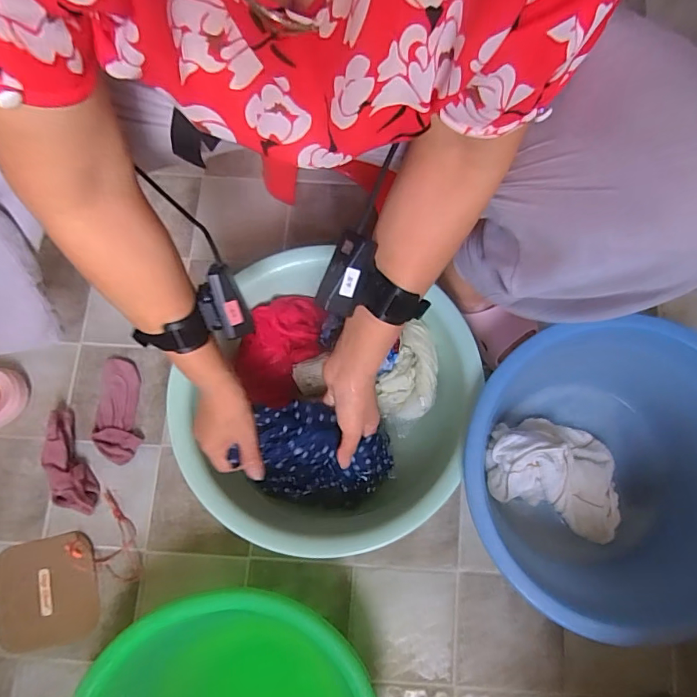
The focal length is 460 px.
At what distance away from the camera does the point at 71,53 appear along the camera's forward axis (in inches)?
11.15

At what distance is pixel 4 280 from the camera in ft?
1.806

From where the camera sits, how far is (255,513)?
0.557 metres

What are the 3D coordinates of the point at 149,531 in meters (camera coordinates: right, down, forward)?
(-0.283, 0.269, 0.675)

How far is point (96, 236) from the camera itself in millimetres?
369

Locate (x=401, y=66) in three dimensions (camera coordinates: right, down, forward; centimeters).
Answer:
(3.3, -16.0, 27.9)

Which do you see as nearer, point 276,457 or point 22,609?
point 276,457

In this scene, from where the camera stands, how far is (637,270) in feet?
1.016

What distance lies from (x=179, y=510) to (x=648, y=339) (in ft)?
2.258

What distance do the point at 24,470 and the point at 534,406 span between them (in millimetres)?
767

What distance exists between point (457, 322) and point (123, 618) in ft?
2.016

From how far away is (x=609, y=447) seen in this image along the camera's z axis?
24.79 inches

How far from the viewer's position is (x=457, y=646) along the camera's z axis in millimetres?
582

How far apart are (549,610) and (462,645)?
7.59 inches

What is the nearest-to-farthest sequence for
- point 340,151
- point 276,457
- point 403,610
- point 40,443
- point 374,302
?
1. point 340,151
2. point 374,302
3. point 276,457
4. point 403,610
5. point 40,443

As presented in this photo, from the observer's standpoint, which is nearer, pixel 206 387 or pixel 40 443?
pixel 206 387

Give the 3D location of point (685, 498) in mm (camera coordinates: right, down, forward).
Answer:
(455, 202, 550)

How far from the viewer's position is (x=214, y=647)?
0.629 metres

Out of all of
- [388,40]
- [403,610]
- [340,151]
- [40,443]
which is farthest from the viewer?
[40,443]

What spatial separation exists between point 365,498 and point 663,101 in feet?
1.684

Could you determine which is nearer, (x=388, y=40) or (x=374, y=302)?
(x=388, y=40)

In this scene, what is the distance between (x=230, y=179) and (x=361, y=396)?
0.529 m

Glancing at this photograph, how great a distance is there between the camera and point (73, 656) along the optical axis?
2.059 ft
